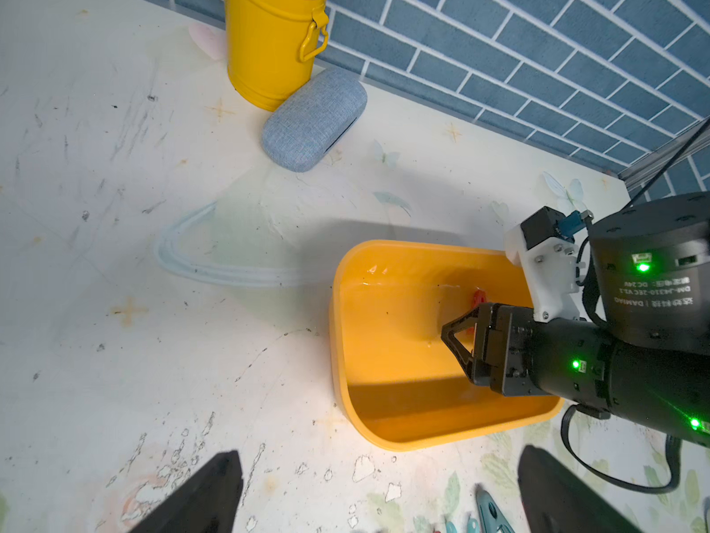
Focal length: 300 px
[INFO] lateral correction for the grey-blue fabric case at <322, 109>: left
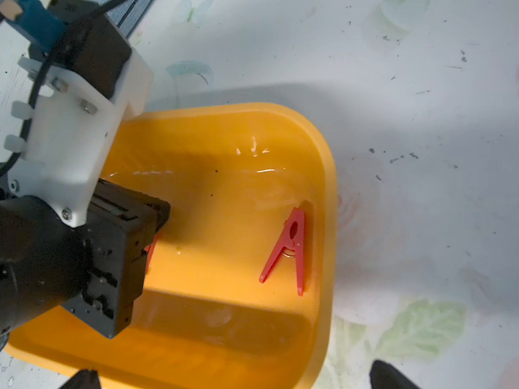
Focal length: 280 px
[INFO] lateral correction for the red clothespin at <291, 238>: right
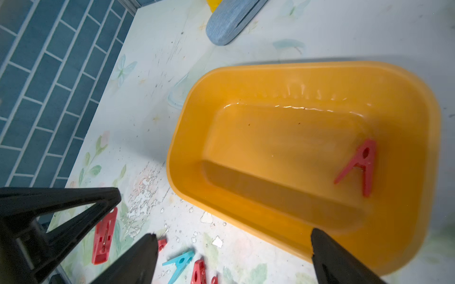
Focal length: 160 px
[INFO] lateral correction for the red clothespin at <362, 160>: right
